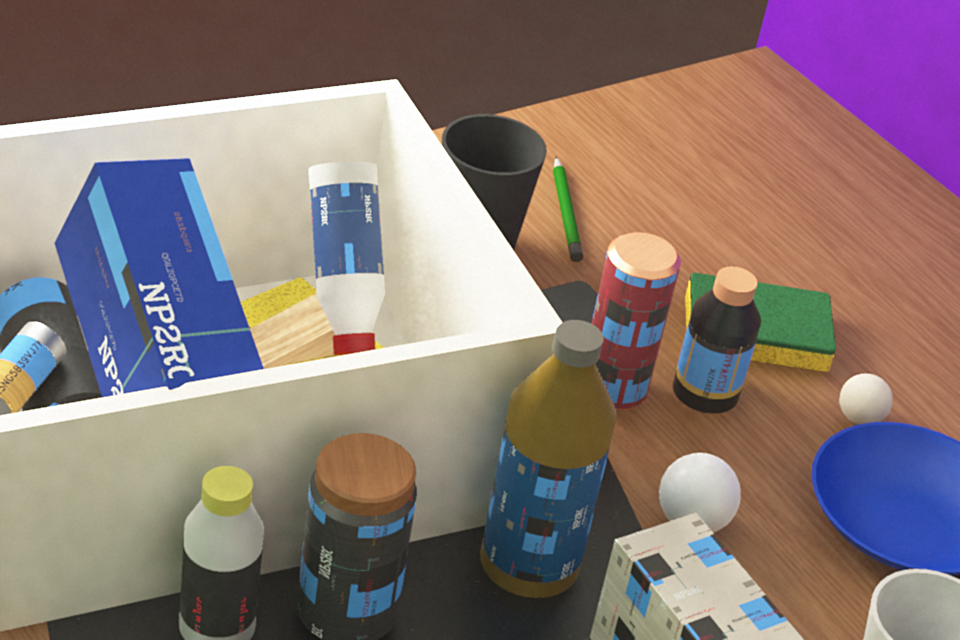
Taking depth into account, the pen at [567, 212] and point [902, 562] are 0.5 m apart.
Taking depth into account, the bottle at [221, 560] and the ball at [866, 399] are 0.5 m apart.
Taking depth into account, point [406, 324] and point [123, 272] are 0.3 m apart.
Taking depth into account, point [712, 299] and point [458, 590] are 0.3 m apart.
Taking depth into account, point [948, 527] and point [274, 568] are 0.5 m apart.
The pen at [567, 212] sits 1.6 m from the camera.
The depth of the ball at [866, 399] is 1.4 m.
